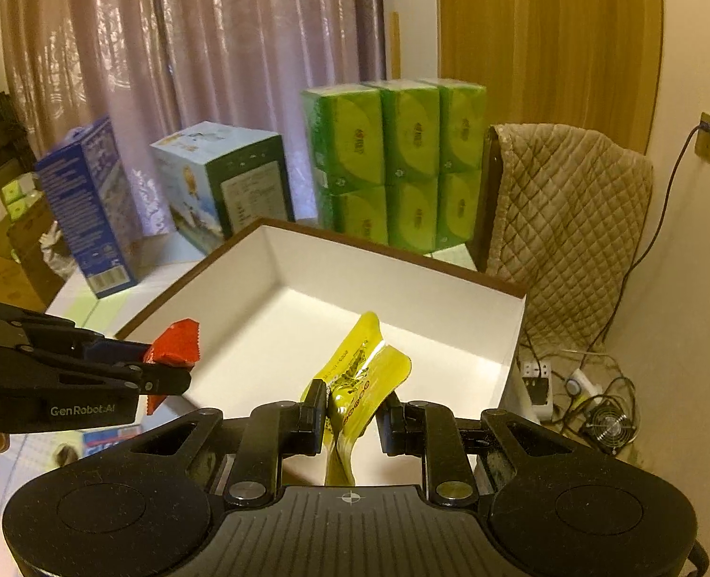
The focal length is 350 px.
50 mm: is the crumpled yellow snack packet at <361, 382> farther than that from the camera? yes
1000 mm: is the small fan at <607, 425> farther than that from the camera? no
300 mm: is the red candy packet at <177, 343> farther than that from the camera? no
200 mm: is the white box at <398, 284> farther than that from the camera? yes
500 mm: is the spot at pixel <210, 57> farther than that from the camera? yes
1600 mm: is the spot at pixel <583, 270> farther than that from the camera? no
